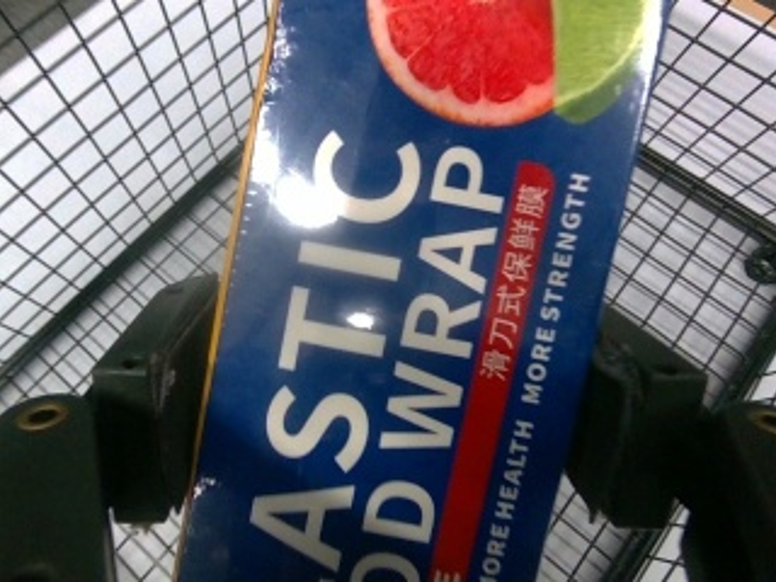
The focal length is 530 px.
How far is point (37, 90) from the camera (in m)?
0.244
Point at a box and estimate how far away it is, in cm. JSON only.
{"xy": [437, 166], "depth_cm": 6.1}
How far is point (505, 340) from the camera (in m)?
0.063
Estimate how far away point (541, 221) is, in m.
0.062
